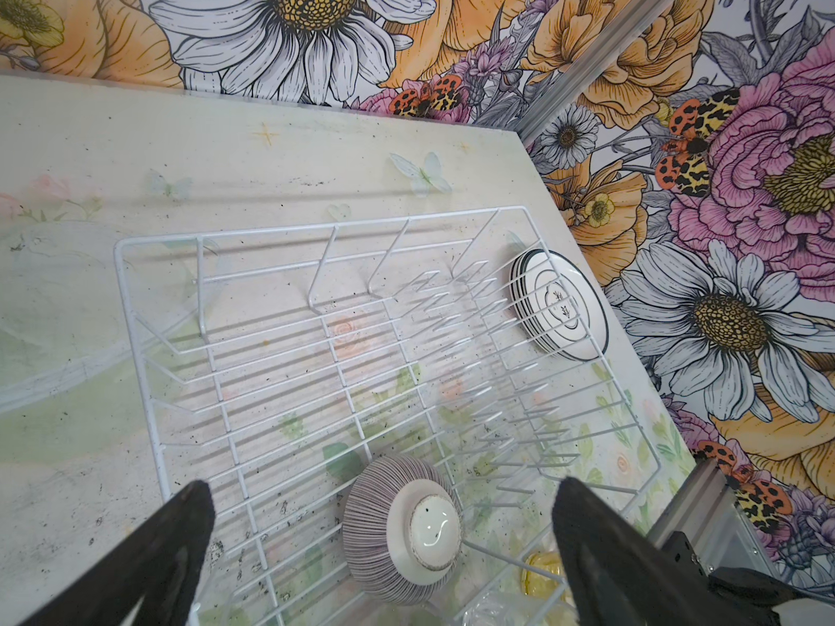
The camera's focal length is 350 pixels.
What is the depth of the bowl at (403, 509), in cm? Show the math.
Physical size ≈ 9.8 cm
Edges: (343, 525), (461, 534)
Apparent size = √((461 − 343)² + (534 − 525)²) = 118 px
Depth = focal length × physical size ÷ apparent size = 350 × 9.8 ÷ 118 = 29.1 cm
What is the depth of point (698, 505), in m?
0.577
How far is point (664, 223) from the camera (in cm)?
65.6
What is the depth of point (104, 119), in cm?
37.1
